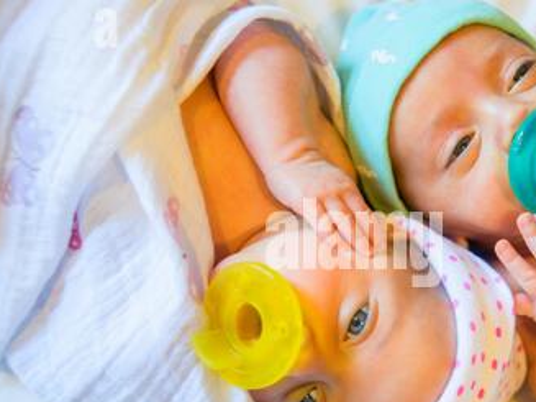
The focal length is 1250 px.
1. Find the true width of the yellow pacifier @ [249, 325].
41 mm
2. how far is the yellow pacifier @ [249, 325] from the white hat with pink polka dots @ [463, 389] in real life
86 mm
